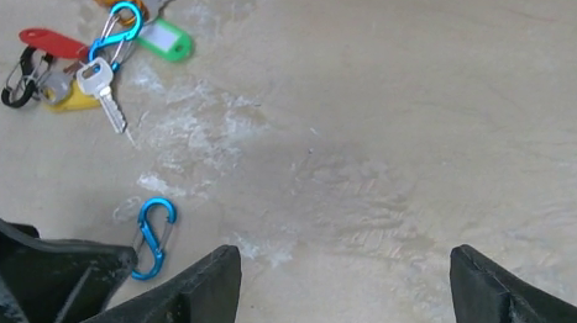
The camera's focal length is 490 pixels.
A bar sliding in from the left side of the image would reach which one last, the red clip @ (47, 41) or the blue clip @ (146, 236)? the blue clip
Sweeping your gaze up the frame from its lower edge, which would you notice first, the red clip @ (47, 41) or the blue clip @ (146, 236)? the blue clip
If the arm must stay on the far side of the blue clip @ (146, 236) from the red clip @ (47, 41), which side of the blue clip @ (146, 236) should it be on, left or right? right
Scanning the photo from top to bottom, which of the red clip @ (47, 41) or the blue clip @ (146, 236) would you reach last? the blue clip
